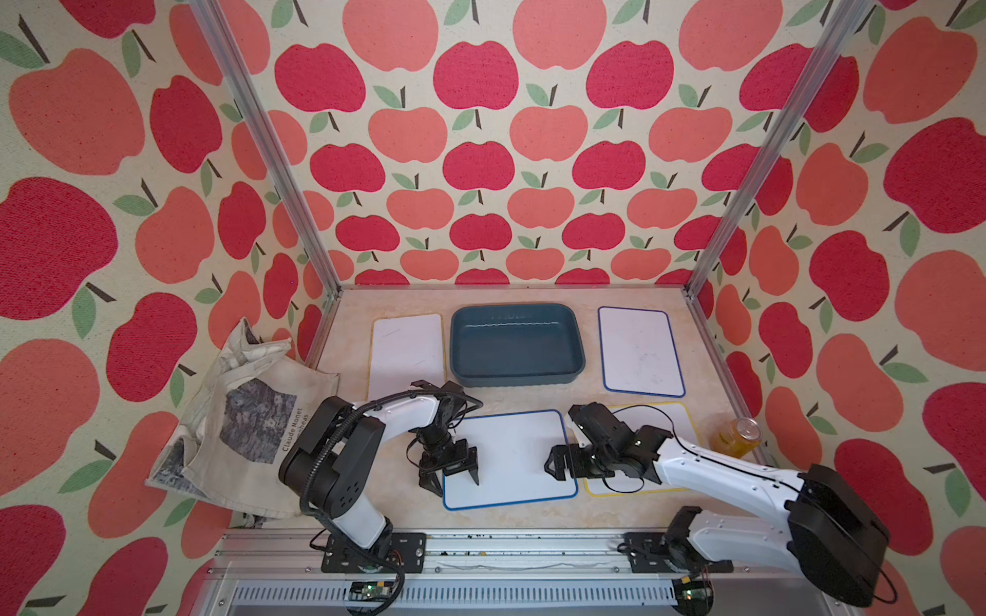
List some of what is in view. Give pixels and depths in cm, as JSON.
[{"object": "beige printed tote bag", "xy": [257, 405], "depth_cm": 82.2}, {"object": "aluminium base rail", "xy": [239, 580], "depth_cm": 72.9}]
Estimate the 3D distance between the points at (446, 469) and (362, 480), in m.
0.301
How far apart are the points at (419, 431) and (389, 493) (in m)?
0.212
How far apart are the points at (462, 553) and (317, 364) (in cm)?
62.3
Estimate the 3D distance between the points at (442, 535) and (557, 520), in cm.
24.3
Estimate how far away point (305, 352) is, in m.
1.124
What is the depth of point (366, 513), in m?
0.590
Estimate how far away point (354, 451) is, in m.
0.471
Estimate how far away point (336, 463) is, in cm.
46.5
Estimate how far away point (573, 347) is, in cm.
105.6
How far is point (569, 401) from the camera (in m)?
0.975
